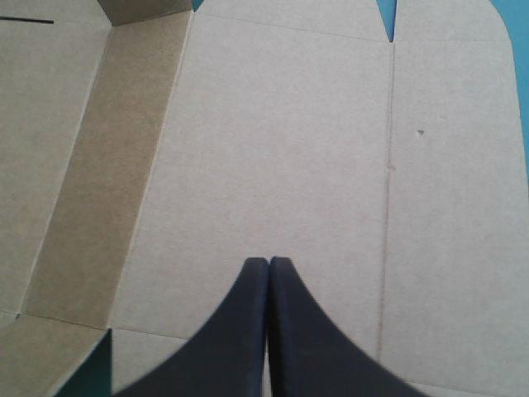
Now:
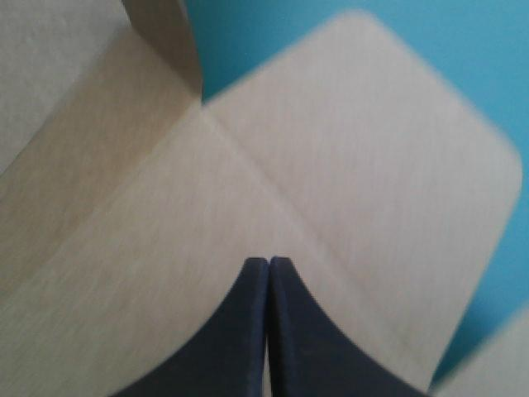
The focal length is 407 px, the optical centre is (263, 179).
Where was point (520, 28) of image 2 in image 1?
[520, 49]
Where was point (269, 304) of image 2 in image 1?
on the gripper
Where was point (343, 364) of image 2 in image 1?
on the gripper
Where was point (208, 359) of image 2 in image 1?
on the gripper
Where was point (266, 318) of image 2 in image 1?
on the gripper
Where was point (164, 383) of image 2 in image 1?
on the gripper
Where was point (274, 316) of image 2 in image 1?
on the gripper
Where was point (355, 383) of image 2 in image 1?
on the gripper
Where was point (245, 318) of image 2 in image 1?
on the gripper
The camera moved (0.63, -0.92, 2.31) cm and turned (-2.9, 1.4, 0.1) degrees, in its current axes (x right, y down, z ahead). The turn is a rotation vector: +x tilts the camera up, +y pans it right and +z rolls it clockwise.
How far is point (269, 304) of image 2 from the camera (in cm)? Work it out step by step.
Match in image 1: it moves with the camera, so can't triangulate
Depth by eye ~ 9.9 cm
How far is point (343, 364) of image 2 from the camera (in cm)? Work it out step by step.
Match in image 1: it moves with the camera, so can't triangulate
Depth by eye ~ 6.9 cm
